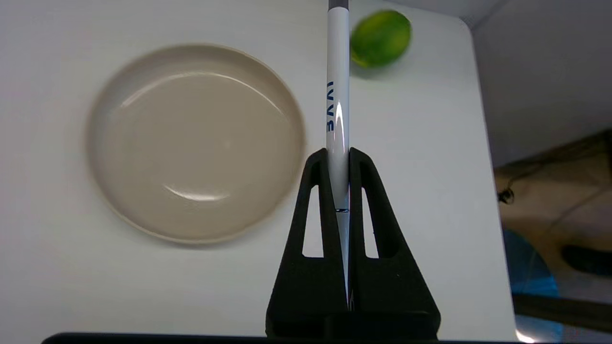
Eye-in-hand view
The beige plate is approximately 9.1 inches in width.
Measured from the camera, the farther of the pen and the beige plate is the beige plate.
